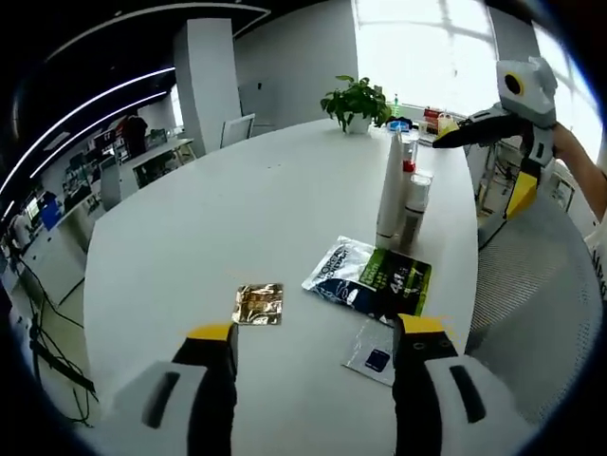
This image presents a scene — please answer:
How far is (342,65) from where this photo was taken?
6.226 feet

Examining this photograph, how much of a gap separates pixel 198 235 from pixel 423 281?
41.1 cm

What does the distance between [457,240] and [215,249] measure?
44.4cm

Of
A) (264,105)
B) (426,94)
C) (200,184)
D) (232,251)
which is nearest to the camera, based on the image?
(232,251)

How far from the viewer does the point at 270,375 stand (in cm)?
16.6

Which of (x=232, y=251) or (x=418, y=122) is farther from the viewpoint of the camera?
(x=418, y=122)

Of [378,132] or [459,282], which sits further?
[378,132]

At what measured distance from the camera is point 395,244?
281 mm

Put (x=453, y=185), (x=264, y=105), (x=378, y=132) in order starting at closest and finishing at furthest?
(x=453, y=185) → (x=378, y=132) → (x=264, y=105)

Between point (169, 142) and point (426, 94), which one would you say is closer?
point (426, 94)

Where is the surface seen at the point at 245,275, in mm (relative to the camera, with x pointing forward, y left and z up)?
(283, 94, -71)

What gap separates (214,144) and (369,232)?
9.149ft

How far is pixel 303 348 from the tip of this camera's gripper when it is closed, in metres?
0.106

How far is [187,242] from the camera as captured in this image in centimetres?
35.3

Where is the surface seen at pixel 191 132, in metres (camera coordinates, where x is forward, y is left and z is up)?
(2.303, 1.688, 1.369)

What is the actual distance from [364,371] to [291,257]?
0.641 feet

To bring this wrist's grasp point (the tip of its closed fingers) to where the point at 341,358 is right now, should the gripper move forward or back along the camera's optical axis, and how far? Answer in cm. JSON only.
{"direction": "forward", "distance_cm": 5.4}

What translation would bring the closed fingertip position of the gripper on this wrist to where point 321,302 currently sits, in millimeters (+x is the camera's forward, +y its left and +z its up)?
(115, -19, -43)

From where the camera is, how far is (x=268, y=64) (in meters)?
2.316

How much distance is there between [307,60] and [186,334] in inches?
120.48

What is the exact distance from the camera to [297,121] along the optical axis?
272.6 cm

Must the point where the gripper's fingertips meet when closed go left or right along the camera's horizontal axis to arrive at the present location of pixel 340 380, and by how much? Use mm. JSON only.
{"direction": "right", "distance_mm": 35}

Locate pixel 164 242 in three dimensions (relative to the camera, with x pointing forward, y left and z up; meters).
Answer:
(0.356, 0.314, -0.033)

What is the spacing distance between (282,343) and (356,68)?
2744 mm

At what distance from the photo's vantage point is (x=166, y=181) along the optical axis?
2.249ft

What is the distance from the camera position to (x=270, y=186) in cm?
50.9

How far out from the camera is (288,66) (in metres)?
2.216
